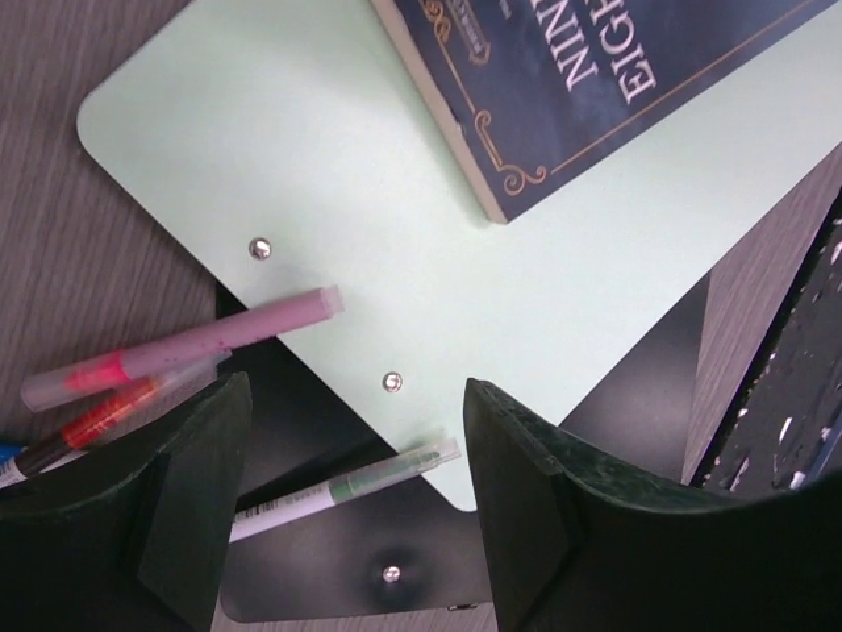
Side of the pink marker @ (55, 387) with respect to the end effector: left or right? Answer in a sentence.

To reach the pink marker @ (55, 387), the hand has to go left.

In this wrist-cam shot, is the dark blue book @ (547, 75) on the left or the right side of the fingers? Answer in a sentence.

The dark blue book @ (547, 75) lies to the gripper's right.

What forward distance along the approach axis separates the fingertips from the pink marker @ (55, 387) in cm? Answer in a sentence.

To be level with the pink marker @ (55, 387), the gripper must still advance 2.8 cm.

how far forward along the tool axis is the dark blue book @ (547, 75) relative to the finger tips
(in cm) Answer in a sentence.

In the pointing direction, the distance still to close between the jaws and the dark blue book @ (547, 75) is 11.4 cm.

